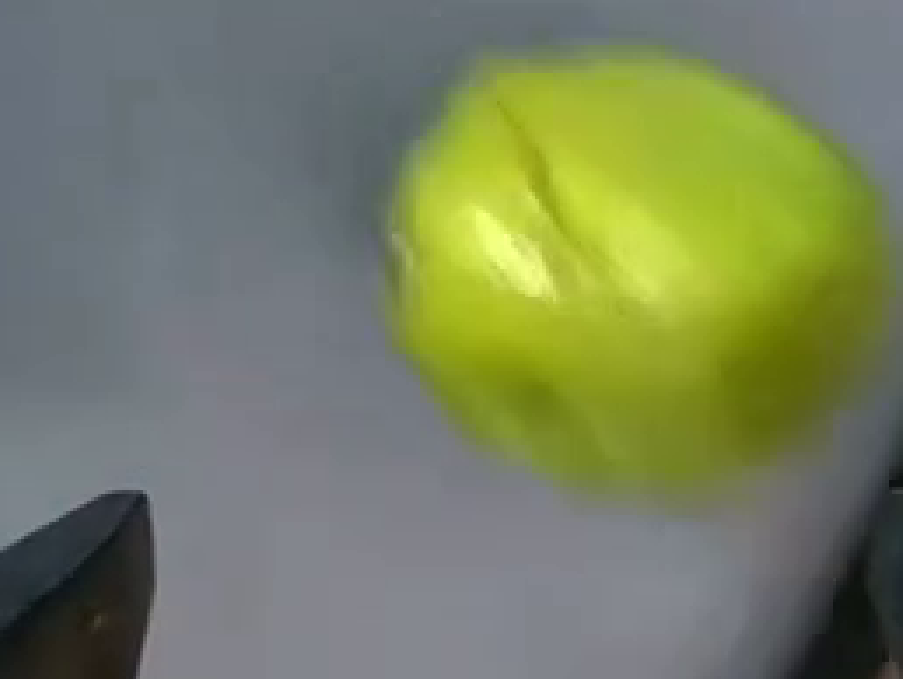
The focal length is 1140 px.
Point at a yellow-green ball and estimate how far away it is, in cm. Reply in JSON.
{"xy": [635, 264], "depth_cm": 11.4}
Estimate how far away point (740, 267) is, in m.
0.12
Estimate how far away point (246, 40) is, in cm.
12.6
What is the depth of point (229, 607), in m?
0.17
